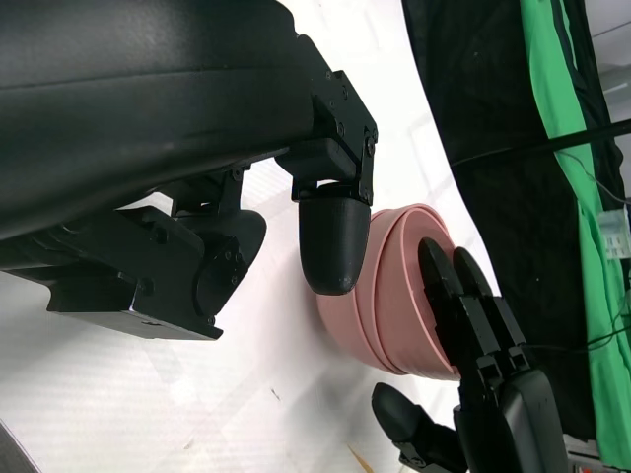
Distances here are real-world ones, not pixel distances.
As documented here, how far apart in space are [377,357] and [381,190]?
0.20 m

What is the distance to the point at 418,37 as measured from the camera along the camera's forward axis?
76.1cm

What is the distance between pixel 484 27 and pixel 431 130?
0.33m

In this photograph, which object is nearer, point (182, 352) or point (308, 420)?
point (182, 352)

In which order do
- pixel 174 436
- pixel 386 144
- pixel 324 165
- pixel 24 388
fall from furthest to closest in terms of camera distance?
1. pixel 386 144
2. pixel 174 436
3. pixel 24 388
4. pixel 324 165

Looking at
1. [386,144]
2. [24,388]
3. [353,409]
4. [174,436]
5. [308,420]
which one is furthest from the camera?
[386,144]

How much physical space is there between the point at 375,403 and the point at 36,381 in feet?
0.61

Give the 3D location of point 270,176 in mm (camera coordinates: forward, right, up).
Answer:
(284, -36, 43)

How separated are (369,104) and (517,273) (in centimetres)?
61.9

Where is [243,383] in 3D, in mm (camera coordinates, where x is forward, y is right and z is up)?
(239, -48, -91)

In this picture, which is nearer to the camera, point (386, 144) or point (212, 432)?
point (212, 432)

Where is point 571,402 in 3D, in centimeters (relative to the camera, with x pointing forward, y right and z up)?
(90.8, 58.9, -39.1)

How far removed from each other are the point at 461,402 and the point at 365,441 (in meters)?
0.13

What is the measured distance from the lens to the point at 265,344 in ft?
0.85

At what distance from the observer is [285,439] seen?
0.26 metres

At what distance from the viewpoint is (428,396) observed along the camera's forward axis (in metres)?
0.41

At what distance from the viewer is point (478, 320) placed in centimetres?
23.6

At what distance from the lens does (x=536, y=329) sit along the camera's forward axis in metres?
0.88

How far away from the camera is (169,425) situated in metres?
0.20

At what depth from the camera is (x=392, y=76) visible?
457 mm

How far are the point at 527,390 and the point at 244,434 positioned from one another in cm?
16.7

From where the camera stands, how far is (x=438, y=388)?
42.9cm

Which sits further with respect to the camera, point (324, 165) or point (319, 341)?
point (319, 341)
